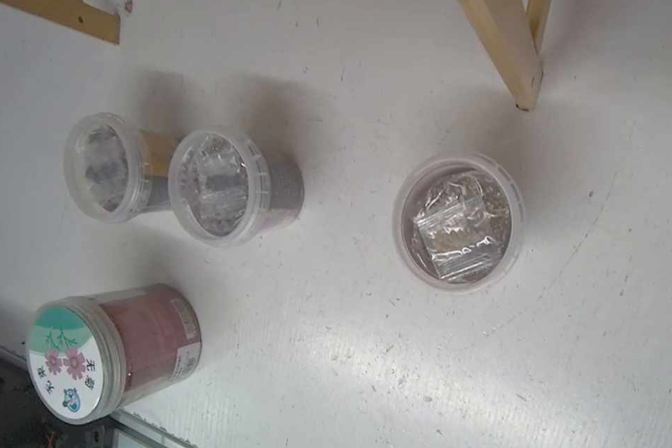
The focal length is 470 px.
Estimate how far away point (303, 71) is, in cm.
32.5
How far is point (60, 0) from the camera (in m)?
0.329
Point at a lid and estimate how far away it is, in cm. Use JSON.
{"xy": [75, 350], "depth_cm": 31.6}
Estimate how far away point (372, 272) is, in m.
0.325
